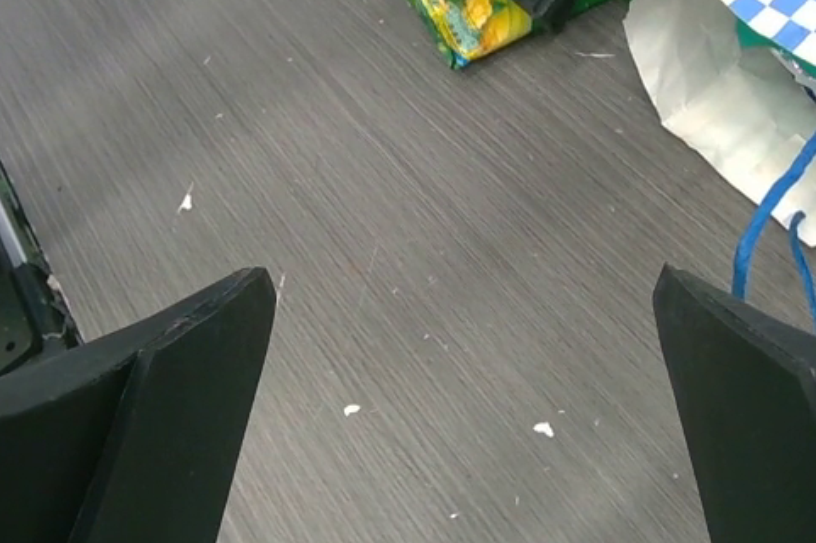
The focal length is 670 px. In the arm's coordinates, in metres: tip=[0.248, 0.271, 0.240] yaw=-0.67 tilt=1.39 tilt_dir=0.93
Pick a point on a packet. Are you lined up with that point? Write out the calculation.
Packet: pixel (474, 21)
Spot straight below the gripper: (538, 447)
Offset right in the image ≈ -0.025 m
Offset up in the image ≈ 0.259 m
Image right, in the arm's axes = (cos(yaw), sin(yaw)) = (cos(-0.67), sin(-0.67)) = (0.784, -0.621)
Image up, in the arm's axes = (-sin(yaw), cos(yaw)) = (0.621, 0.784)
Move = offset right · image right + offset up · image up = -0.025 · (0.784, -0.621) + 0.259 · (0.621, 0.784) = (0.141, 0.219) m
Target = tip + move = (0.248, 0.271) + (0.141, 0.219) = (0.389, 0.490) m
Distance to move = √(0.141² + 0.219²) = 0.260 m
Lined up (within 0.02 m)? 0.260 ≥ 0.02, so no
